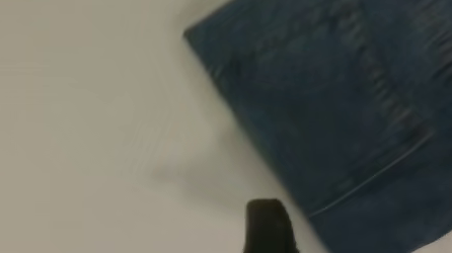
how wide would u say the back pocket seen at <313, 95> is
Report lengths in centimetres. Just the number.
9.4
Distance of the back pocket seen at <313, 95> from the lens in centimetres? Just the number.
39.6
